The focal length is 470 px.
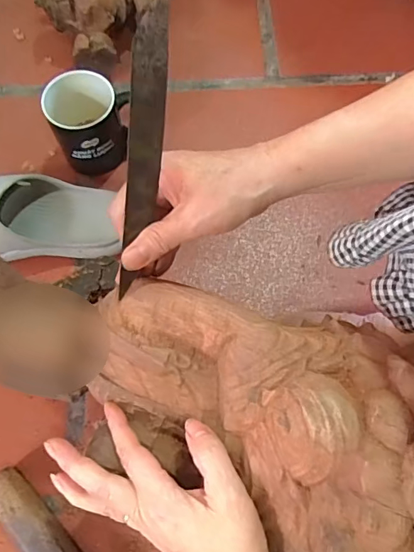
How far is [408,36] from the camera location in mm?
767

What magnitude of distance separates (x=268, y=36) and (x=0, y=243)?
0.464 m

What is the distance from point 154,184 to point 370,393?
0.188m

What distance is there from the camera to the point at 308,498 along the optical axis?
0.287 metres

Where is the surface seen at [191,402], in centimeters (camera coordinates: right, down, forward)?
(-1.1, 9.2, 34.1)

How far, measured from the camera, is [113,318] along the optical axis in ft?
1.105

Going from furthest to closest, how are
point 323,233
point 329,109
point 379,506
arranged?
1. point 329,109
2. point 323,233
3. point 379,506

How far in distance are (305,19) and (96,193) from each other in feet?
1.647

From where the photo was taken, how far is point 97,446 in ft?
1.138

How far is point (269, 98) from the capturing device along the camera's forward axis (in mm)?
635

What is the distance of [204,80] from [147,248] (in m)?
0.412

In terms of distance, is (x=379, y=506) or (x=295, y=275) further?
(x=295, y=275)

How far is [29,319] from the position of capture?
0.329 meters

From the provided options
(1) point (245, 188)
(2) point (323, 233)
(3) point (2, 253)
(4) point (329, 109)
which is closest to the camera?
(1) point (245, 188)

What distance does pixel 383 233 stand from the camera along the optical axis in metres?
0.294

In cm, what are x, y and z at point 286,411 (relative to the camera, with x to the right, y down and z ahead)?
(4.7, 8.0, 27.9)

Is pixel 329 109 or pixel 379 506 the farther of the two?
pixel 329 109

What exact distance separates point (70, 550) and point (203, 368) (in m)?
0.239

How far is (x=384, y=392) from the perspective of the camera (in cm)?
28.6

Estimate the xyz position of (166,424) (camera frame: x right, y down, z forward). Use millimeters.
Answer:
(-31, 113, 359)

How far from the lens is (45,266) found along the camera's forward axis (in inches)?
21.20

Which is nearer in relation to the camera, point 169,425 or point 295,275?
point 169,425
